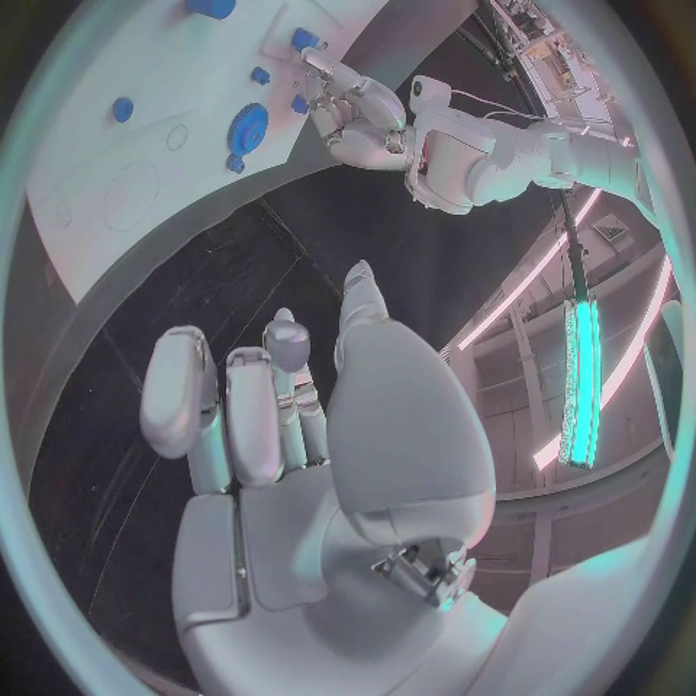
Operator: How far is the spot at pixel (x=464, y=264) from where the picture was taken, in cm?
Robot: I'd estimate 95.3 cm.
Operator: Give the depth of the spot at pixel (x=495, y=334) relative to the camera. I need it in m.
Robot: Maybe 2.488 m.
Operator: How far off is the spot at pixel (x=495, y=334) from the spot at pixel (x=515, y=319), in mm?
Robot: Looks like 512 mm.
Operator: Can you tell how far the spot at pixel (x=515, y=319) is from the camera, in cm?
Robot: Approximately 199.7 cm.
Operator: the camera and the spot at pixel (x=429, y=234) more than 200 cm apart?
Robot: no
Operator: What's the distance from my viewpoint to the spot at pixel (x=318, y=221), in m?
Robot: Somewhere near 0.869 m.
